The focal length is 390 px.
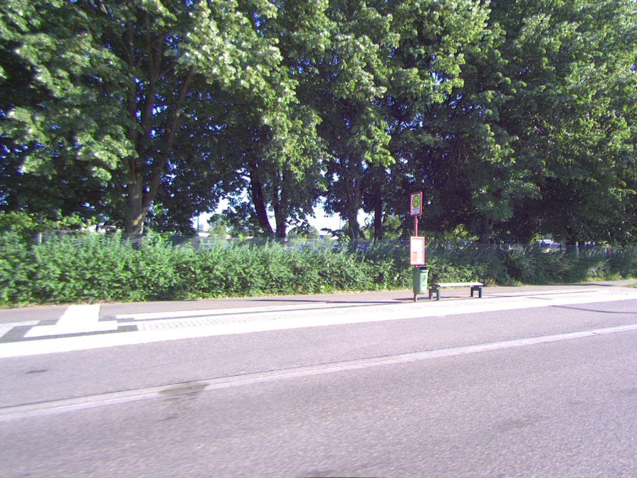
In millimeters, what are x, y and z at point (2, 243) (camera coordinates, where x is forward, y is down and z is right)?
(9906, 119, -7515)

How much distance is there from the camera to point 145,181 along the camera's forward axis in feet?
45.3

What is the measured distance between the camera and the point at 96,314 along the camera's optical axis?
8.01m

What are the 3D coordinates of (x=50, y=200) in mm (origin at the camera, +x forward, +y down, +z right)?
(12426, -1101, -8048)

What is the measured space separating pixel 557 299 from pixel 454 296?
11.2 feet

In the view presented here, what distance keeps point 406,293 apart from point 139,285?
7.67 m

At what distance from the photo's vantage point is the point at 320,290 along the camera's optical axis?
1301cm

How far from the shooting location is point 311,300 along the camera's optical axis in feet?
34.1

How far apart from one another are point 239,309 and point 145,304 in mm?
2537

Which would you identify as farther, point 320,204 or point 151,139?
point 320,204

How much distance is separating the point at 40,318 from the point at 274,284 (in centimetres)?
638

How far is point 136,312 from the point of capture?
8236 mm

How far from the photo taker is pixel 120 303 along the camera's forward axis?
32.1 feet

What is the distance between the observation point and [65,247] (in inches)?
410

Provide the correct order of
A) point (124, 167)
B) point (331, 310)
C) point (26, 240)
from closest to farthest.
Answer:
point (331, 310), point (26, 240), point (124, 167)

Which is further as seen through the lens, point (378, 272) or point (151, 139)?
point (378, 272)

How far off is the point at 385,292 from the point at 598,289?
332 inches

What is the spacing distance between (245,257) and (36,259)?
5071mm

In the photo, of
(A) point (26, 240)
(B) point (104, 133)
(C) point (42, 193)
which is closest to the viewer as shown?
(B) point (104, 133)

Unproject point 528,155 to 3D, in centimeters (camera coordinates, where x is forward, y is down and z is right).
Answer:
(1509, -317, 836)

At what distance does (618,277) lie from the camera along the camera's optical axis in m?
20.7

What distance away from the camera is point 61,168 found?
12299 mm

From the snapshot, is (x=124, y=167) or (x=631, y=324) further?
(x=124, y=167)
